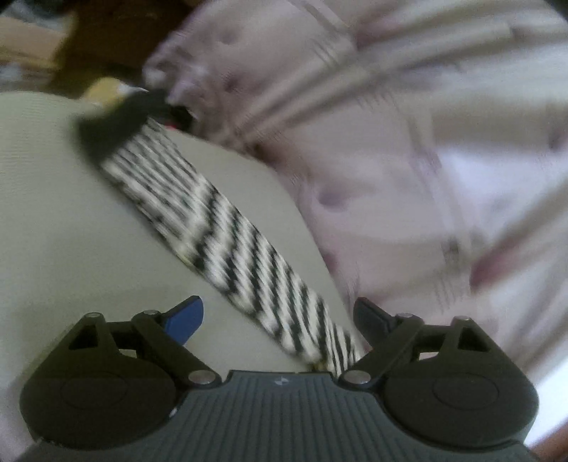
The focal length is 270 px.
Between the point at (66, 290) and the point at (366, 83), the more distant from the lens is the point at (366, 83).
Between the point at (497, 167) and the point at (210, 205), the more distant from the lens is the point at (497, 167).
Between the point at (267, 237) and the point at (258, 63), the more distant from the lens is the point at (258, 63).
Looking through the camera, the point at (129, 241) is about 17.2 cm away.
